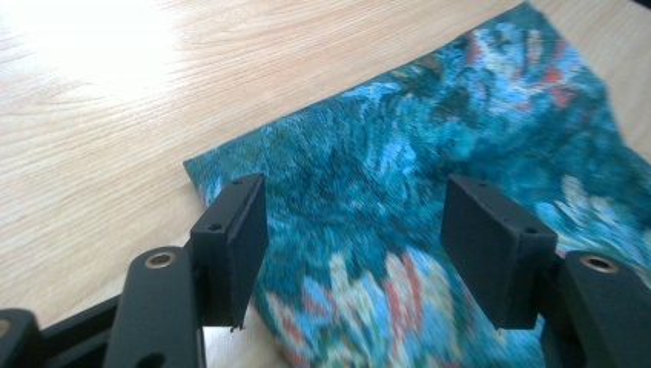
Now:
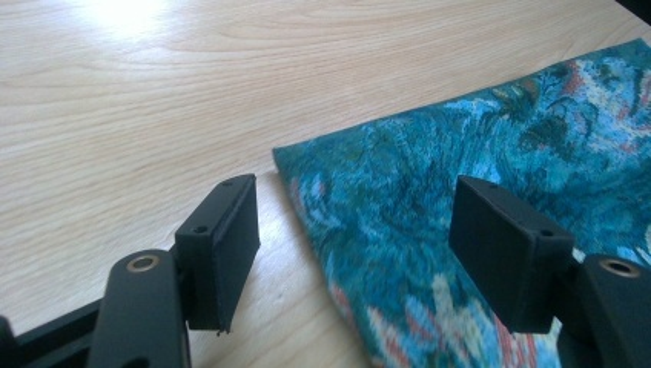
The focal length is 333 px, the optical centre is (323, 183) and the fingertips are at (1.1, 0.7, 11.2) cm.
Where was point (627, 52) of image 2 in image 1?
[515, 16]
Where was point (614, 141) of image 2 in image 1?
[511, 102]
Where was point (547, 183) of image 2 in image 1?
[455, 152]
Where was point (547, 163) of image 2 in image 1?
[456, 133]
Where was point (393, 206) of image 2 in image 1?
[299, 197]
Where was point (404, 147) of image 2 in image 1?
[301, 141]
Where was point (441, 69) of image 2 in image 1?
[363, 60]
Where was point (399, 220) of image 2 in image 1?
[308, 208]
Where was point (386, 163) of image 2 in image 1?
[283, 158]
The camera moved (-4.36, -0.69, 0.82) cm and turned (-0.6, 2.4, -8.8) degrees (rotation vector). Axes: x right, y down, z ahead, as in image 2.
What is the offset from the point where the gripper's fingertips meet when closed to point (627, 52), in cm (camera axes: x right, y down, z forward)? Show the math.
Same point in image 1: (515, 16)
Lens distortion: small
With the camera's turn undone = (515, 16) rotated by (0.6, -2.4, 8.8) degrees = (521, 46)
Parallax in x = 521 - 627 = -106 px
Pixels from centre = 521 - 323 = 198 px
Depth = (focal length * move right - pixels from centre * move ahead) / parallax = (333 * (-4.36) - 198 * 0.82) / (-106) = (-1451.88 - 162.36) / (-106) = -1614.24 / (-106) = 15.2 cm
Right of the camera = (x - centre x) * depth / focal length = (627 - 323) * 15.2 / 333 = 13.9 cm
Down from the camera = (y - centre y) * depth / focal length = (52 - 183) * 15.2 / 333 = -6.0 cm
From the fingertips = (right, down, depth) - fingertips = (13.9, -6.0, 15.2) - (1.1, 0.7, 11.2) = (12.8, -6.7, 4.0) cm
Between the fingers? no
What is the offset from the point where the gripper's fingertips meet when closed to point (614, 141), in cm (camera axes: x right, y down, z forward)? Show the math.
Same point in image 1: (511, 102)
Lens distortion: small
With the camera's turn undone = (511, 102) rotated by (0.6, -2.4, 8.8) degrees = (504, 128)
Parallax in x = 504 - 614 = -110 px
Pixels from centre = 504 - 323 = 181 px
Depth = (focal length * move right - pixels from centre * move ahead) / parallax = (333 * (-4.36) - 181 * 0.82) / (-110) = (-1451.88 - 148.42) / (-110) = -1600.3 / (-110) = 14.5 cm
Right of the camera = (x - centre x) * depth / focal length = (614 - 323) * 14.5 / 333 = 12.7 cm
Down from the camera = (y - centre y) * depth / focal length = (141 - 183) * 14.5 / 333 = -1.8 cm
From the fingertips = (right, down, depth) - fingertips = (12.7, -1.8, 14.5) - (1.1, 0.7, 11.2) = (11.6, -2.5, 3.3) cm
Between the fingers? no
